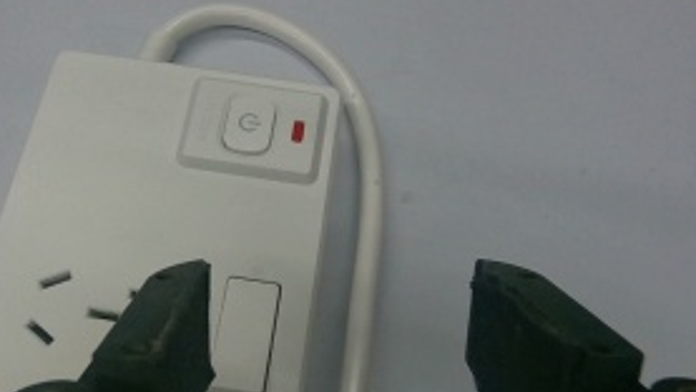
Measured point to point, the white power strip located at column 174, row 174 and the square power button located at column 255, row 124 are 0.026 m apart.
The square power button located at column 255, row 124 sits 0.149 m from the camera.
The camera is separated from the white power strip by 0.146 m.
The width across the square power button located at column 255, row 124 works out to 0.037 m.
